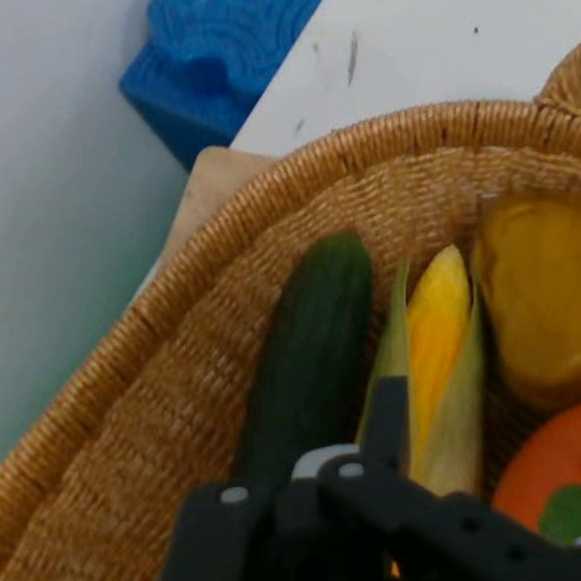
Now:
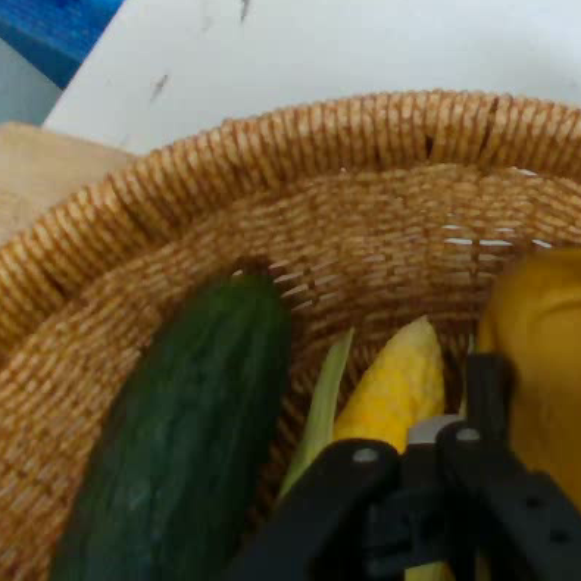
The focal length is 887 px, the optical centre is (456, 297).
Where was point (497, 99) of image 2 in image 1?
[478, 101]
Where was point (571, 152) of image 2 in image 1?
[523, 127]
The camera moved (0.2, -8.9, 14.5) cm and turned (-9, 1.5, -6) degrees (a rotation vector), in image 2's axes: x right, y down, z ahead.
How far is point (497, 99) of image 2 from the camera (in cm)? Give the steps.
Match in image 1: (478, 101)
Lens distortion: small
Corrected for the turn = (478, 101) rotated by (9, -1.5, 6) degrees = (484, -49)
Parallax in y = -49 - 99 = -148 px
Pixels from centre = -49 - 297 = -346 px
Depth = (focal length × move down - pixels from centre × move ahead) / parallax = (887 × (-8.9) - (-346) × 14.5) / (-148) = (-7894.3 - (-5017)) / (-148) = -2877.3 / (-148) = 19.4 cm
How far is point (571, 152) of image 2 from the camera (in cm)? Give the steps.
Match in image 1: (523, 127)
Lens distortion: small
Corrected for the turn = (523, 127) rotated by (9, -1.5, 6) degrees = (528, -15)
Parallax in y = -15 - 152 = -167 px
Pixels from centre = -15 - 297 = -312 px
Depth = (focal length × move down - pixels from centre × move ahead) / parallax = (887 × (-8.9) - (-312) × 14.5) / (-167) = (-7894.3 - (-4524)) / (-167) = -3370.3 / (-167) = 20.2 cm
